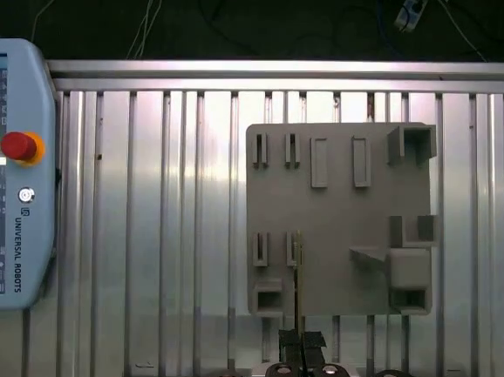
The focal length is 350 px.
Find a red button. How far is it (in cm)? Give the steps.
Location: (18, 147)
Edge pixels: (18, 132), (18, 159)
Apparent span = 159 − 132 = 27 px
Real span ≈ 2.8 cm
Depth = focal length × real span ÷ apparent span = 350 × 2.8 ÷ 27 = 36.3 cm
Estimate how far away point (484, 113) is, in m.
0.40
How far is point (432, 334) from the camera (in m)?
0.39
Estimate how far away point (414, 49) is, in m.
1.24
